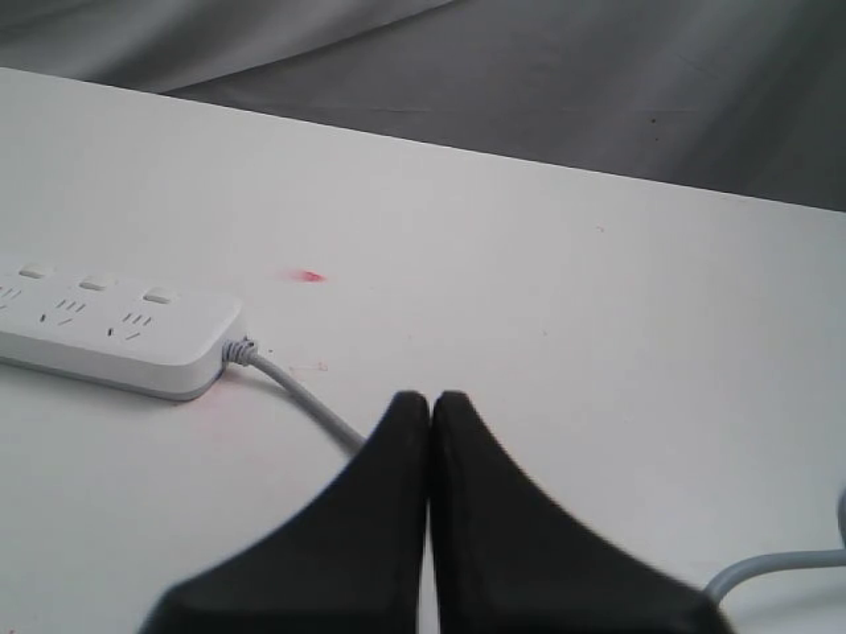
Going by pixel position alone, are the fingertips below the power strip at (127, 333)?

Yes

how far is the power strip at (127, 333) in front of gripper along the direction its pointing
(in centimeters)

23.4 centimeters

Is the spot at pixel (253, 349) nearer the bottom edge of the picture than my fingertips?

No

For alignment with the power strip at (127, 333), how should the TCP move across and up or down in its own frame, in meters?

Left by 0.163 meters, down by 0.076 meters

